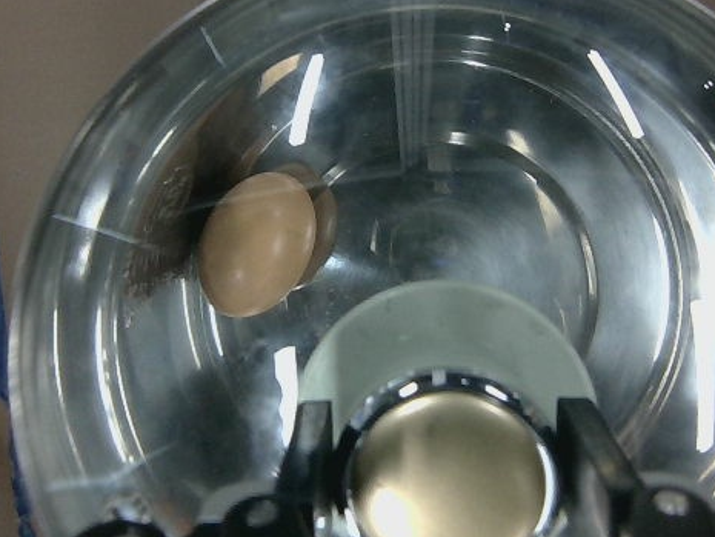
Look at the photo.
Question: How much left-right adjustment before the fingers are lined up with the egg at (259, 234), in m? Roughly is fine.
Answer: left 0.06

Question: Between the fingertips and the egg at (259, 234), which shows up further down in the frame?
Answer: the fingertips

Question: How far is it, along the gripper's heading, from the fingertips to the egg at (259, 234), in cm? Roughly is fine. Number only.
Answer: 11

